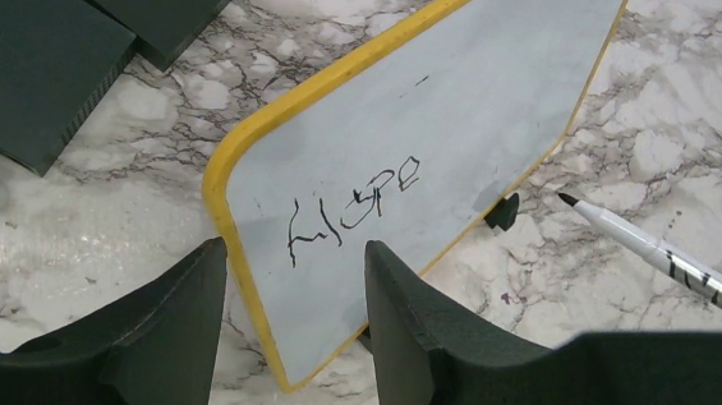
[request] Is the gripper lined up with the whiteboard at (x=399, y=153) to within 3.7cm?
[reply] no
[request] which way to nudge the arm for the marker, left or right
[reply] right
